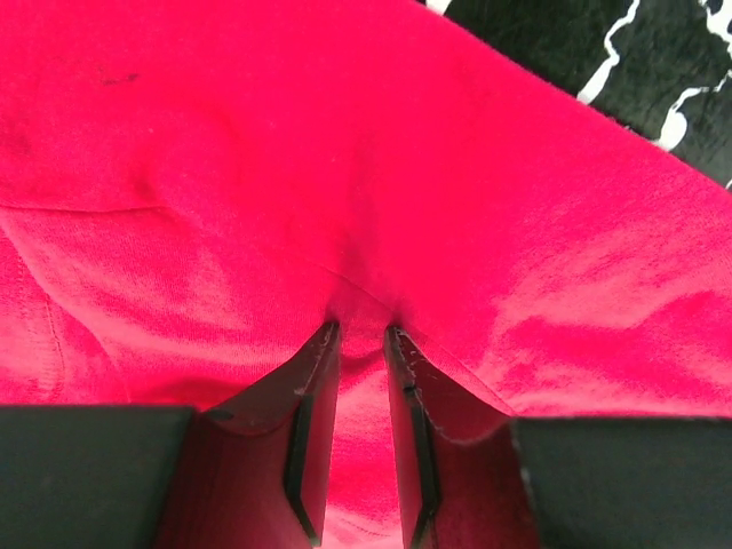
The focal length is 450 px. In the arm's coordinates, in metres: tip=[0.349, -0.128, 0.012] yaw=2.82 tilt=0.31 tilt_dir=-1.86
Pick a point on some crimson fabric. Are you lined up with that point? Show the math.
Crimson fabric: pixel (230, 174)
Going straight down, the gripper lands at: (362, 336)
Error right in the picture ≈ -0.035 m
Error up in the picture ≈ 0.056 m
Picture right, in the arm's axes = (cos(yaw), sin(yaw)) = (cos(2.82), sin(2.82)) = (-0.949, 0.316)
Picture up, in the arm's axes = (-sin(yaw), cos(yaw)) = (-0.316, -0.949)
Move = error right × picture right + error up × picture up = -0.035 × (-0.949, 0.316) + 0.056 × (-0.316, -0.949) = (0.016, -0.064) m
New position = tip + move = (0.349, -0.128) + (0.016, -0.064) = (0.365, -0.192) m
Length of the move = √(0.016² + (-0.064)²) = 0.066 m
Lined up (within 0.02 m)? 0.066 ≥ 0.02, so no
